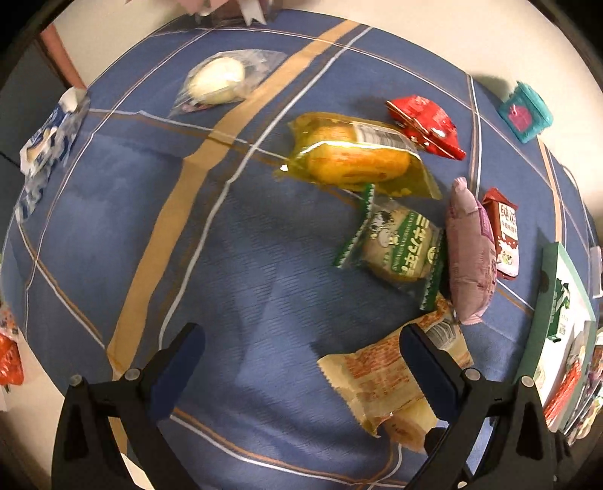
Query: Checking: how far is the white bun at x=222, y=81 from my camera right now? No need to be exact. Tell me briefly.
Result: 15 centimeters or so.
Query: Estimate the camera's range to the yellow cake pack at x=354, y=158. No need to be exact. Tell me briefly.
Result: 13 centimeters or so.
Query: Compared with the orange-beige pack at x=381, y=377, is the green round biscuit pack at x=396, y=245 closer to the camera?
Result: no
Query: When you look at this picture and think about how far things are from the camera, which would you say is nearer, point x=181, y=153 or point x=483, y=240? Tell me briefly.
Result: Point x=483, y=240 is closest.
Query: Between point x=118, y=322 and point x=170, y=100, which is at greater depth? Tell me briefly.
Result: Point x=170, y=100 sits farther back.
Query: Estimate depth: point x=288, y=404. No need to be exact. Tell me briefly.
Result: Estimated at 13 centimeters.
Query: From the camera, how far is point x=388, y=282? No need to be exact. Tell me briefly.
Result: It's 15 centimeters away.
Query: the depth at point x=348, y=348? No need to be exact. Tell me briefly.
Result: The depth is 14 centimeters.
